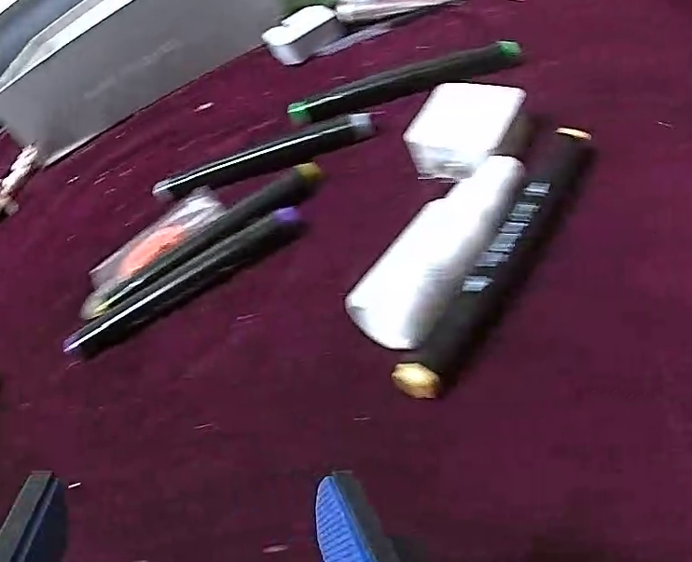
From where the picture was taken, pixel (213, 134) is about 41cm away.
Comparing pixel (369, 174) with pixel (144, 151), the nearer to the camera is pixel (369, 174).
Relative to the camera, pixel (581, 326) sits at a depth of 21cm.
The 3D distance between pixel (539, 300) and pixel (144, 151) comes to 35cm.
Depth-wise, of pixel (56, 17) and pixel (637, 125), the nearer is pixel (637, 125).
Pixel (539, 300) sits 22cm from the camera.
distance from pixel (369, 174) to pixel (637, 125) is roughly 15cm
